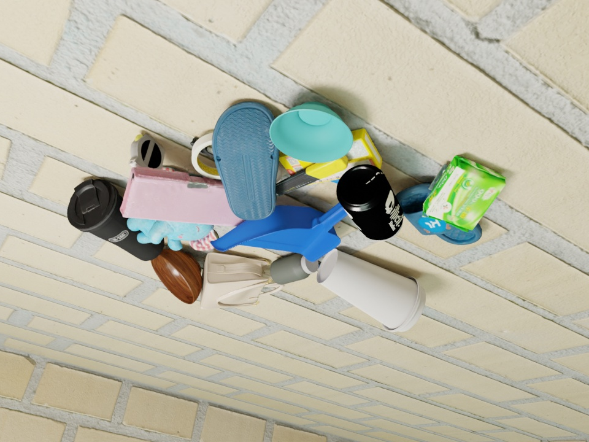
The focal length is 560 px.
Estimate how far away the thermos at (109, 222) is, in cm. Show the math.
Opposite edges: (69, 201), (164, 246)
Actual size across the line of sight ≈ 21.3 cm
Size in pixels = √((164 − 69)² + (246 − 201)²) = 105 px
Distance from the camera = focal length × actual size ÷ size in pixels = 560 × 21.3 ÷ 105 = 113.6 cm
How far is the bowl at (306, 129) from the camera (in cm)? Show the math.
Opposite edges: (269, 133), (352, 133)
Actual size across the line of sight ≈ 12.1 cm
Size in pixels = 352 − 269 = 83 px
Distance from the camera = focal length × actual size ÷ size in pixels = 560 × 12.1 ÷ 83 = 81.6 cm
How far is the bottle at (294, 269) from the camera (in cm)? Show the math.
Opposite edges: (270, 275), (318, 263)
Actual size across the line of sight ≈ 11.0 cm
Size in pixels = √((318 − 270)² + (275 − 263)²) = 49 px
Distance from the camera = focal length × actual size ÷ size in pixels = 560 × 11.0 ÷ 49 = 125.7 cm
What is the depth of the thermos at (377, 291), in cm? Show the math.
Opposite edges: (325, 255), (418, 319)
Actual size across the line of sight ≈ 24.6 cm
Size in pixels = √((418 − 325)² + (319 − 255)²) = 113 px
Distance from the camera = focal length × actual size ÷ size in pixels = 560 × 24.6 ÷ 113 = 121.9 cm
